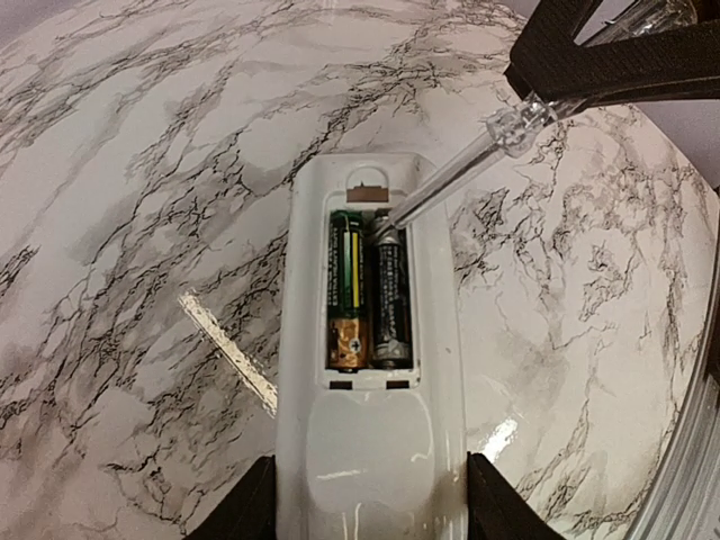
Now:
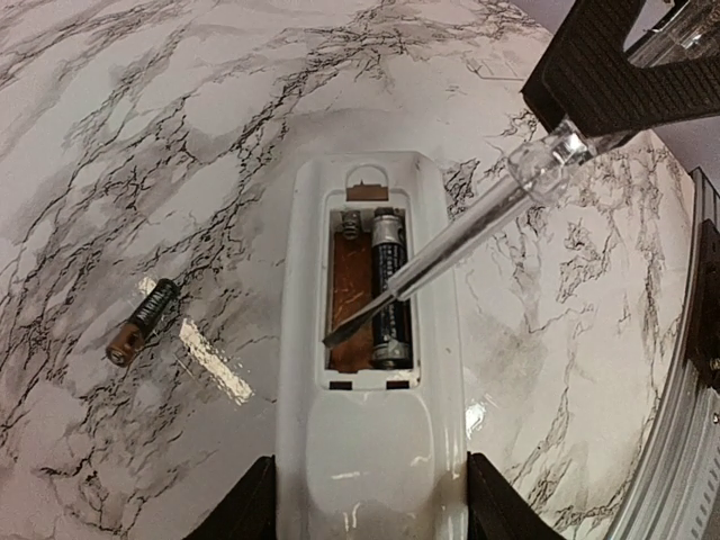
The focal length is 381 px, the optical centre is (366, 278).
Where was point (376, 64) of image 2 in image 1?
[412, 98]
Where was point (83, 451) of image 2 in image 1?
[149, 450]
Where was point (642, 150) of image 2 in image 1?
[667, 169]
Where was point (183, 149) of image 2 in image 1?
[239, 181]
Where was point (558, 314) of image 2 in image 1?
[581, 332]
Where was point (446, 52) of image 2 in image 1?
[476, 83]
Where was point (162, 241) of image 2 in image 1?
[223, 266]
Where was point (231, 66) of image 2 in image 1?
[278, 103]
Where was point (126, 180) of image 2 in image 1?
[188, 210]
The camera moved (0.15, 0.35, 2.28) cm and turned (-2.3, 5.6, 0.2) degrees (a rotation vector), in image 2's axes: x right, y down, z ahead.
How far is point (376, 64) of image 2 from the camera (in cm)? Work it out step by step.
Match in image 1: (412, 98)
Lens distortion: too large to triangulate
Depth by eye ~ 23.8 cm
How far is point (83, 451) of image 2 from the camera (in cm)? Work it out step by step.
Match in image 1: (149, 450)
Lens distortion: too large to triangulate
Depth by eye ~ 11.6 cm
